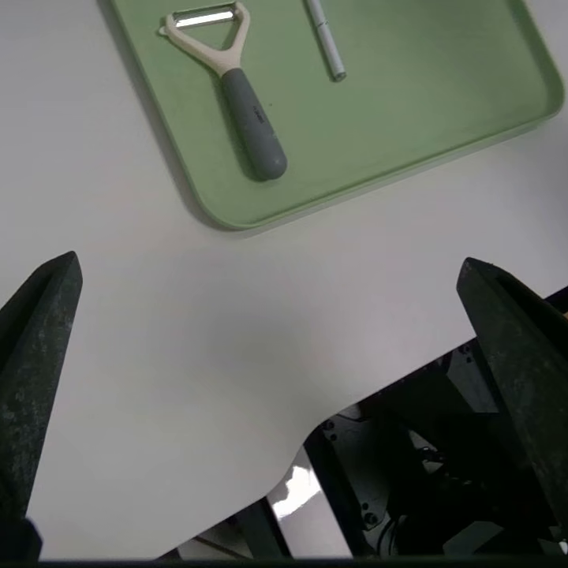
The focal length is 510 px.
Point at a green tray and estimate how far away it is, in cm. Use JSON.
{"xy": [450, 87], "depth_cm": 44.2}
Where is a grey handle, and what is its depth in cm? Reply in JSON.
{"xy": [267, 156], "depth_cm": 35.4}
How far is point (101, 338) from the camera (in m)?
0.321
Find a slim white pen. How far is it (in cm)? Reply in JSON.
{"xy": [323, 30], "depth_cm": 40.7}
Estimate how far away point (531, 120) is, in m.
0.463
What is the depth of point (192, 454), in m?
0.324
